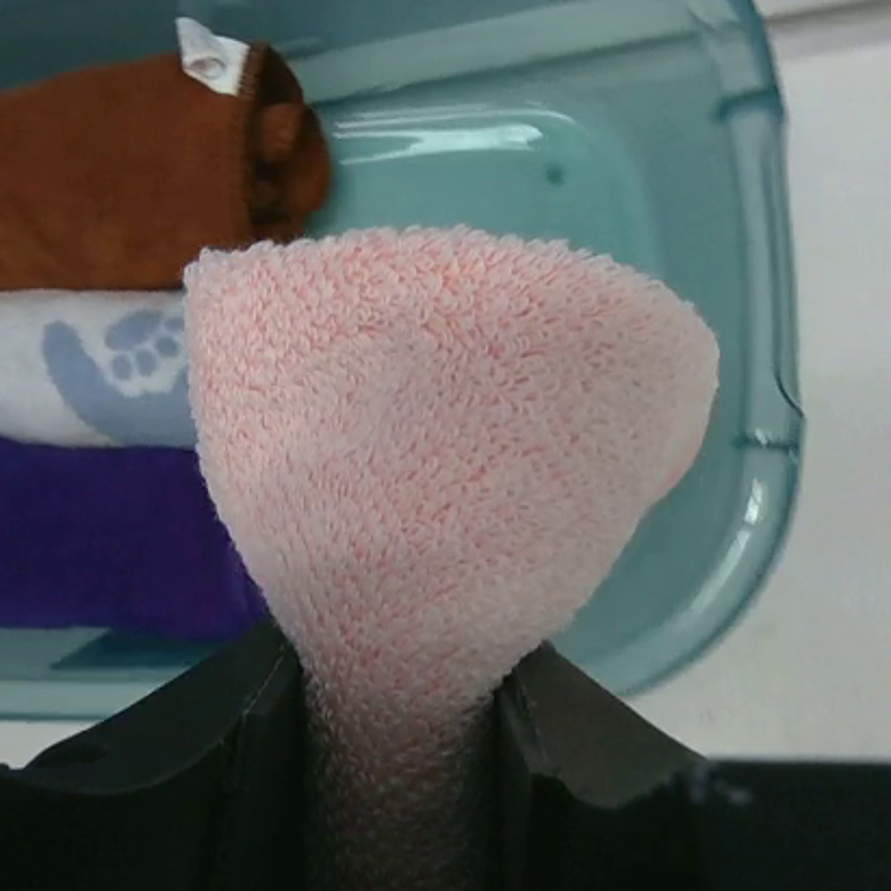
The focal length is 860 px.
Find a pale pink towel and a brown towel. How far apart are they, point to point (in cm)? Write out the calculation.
Pale pink towel: pixel (449, 417), depth: about 9.6 cm
Brown towel: pixel (87, 178), depth: about 28.8 cm
Gap across the image: about 15.6 cm
Depth gap = 28.8 - 9.6 = 19.2 cm
Straight-line distance = sqrt(gap across the image^2 + depth gap^2) = sqrt(15.6^2 + 19.2^2) = 24.7 cm
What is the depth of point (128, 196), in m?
0.291
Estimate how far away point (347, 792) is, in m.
0.097
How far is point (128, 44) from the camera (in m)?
0.290
